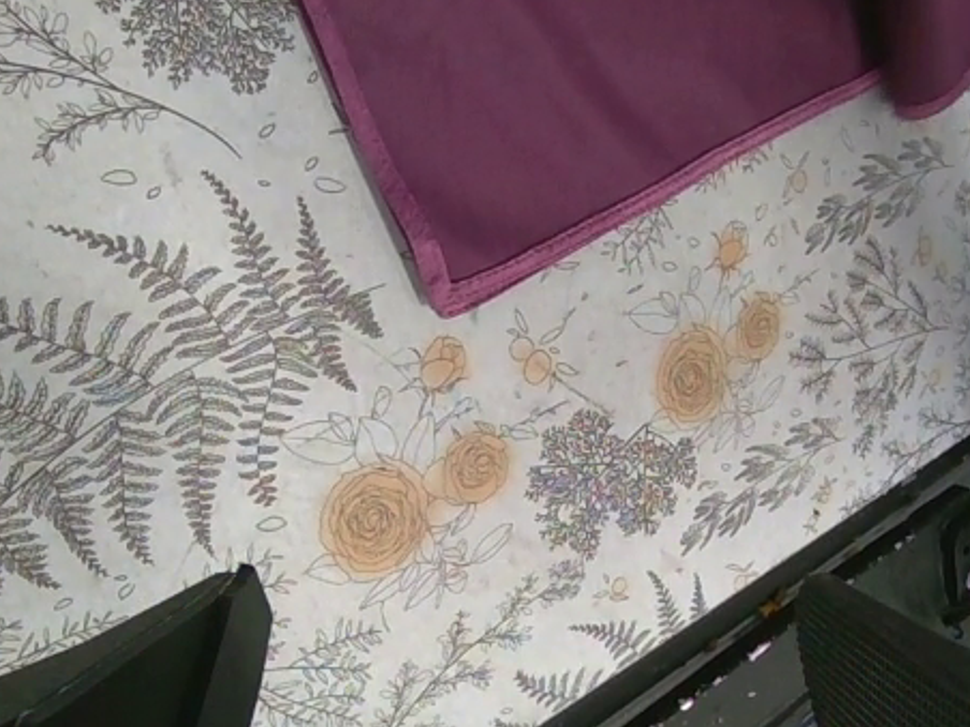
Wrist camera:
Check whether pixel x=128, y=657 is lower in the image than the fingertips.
Yes.
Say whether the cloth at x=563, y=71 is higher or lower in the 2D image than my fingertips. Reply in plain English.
The cloth at x=563, y=71 is higher in the 2D image.
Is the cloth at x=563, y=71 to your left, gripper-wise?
no
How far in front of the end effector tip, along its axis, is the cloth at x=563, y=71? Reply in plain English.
The forward distance from the fingertips along the gripper's pointing direction to the cloth at x=563, y=71 is 22.4 centimetres.
